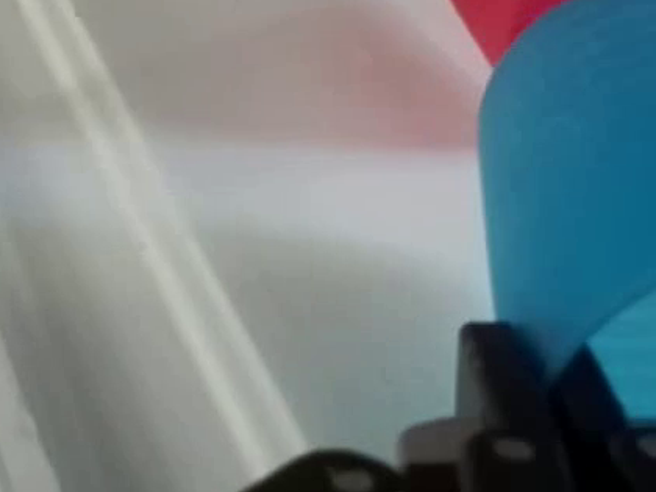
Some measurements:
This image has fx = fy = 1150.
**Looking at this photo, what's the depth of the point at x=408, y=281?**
The point at x=408, y=281 appears at a camera distance of 0.235 meters.

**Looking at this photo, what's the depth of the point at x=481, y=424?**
The point at x=481, y=424 appears at a camera distance of 0.138 meters.

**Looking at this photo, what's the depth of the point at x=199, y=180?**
The point at x=199, y=180 appears at a camera distance of 0.240 meters.

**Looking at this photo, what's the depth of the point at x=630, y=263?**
The point at x=630, y=263 appears at a camera distance of 0.142 meters.

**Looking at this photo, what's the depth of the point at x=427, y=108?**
The point at x=427, y=108 appears at a camera distance of 0.280 meters.

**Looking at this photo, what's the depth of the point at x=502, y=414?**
The point at x=502, y=414 appears at a camera distance of 0.137 meters.

